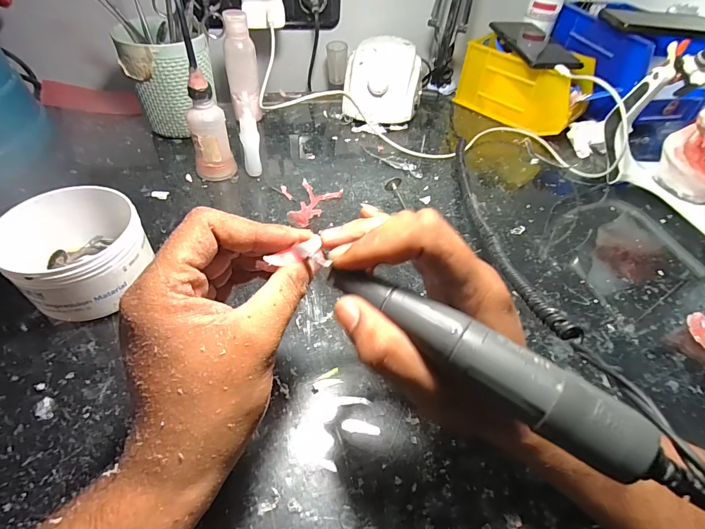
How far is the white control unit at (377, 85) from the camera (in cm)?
53.5
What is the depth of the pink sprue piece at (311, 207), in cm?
38.8
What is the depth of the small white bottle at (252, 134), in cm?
39.8
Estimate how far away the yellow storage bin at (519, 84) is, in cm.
55.7
